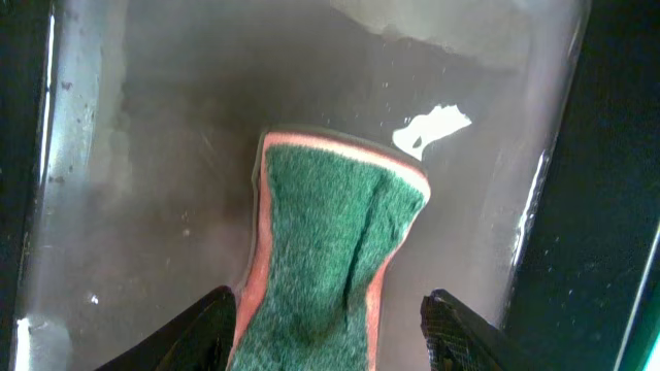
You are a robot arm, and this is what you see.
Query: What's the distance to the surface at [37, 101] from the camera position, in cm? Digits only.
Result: 10.3
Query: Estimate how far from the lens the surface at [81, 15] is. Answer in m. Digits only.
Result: 0.103
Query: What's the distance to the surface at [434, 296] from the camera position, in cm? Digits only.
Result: 8.8
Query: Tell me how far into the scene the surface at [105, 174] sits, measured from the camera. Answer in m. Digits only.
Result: 0.110
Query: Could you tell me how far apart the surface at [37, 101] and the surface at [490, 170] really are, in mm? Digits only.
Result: 150
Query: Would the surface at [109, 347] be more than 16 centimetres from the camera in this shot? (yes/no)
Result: No
